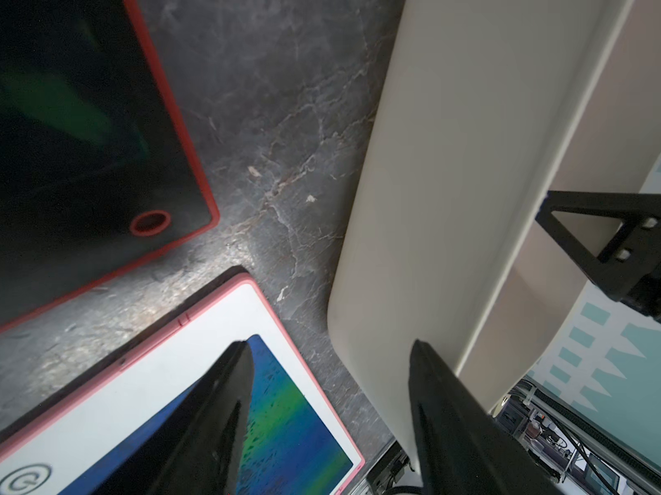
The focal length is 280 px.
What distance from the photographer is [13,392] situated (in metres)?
0.080

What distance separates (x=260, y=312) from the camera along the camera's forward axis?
0.417 ft

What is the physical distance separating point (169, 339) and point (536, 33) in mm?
145

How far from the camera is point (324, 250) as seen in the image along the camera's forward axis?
0.141 m

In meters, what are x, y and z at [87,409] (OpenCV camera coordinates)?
(-0.085, 0.053, 0.095)

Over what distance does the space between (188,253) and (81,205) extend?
33 millimetres

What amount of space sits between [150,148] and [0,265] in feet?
0.150

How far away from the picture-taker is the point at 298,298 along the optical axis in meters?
0.141

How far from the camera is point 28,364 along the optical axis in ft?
0.261

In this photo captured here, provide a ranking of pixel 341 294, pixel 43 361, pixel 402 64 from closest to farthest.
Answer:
pixel 43 361
pixel 402 64
pixel 341 294

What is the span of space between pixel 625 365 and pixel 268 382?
0.626 m

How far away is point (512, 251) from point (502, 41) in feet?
0.179

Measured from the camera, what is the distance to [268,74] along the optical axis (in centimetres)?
9.6

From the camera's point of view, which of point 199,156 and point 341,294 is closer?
point 199,156

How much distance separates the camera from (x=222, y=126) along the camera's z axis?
0.091m

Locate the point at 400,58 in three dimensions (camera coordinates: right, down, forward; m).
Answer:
(0.028, -0.071, 0.111)

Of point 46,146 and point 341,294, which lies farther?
point 341,294

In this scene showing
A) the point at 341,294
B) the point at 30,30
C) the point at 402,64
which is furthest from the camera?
the point at 341,294

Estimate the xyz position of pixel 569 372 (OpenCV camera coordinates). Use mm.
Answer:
(465, 228, 557)

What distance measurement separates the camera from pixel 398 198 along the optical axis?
0.111 metres

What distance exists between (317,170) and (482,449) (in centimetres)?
10.2

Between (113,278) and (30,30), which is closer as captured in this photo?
(30,30)

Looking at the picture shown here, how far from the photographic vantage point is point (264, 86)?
0.096m
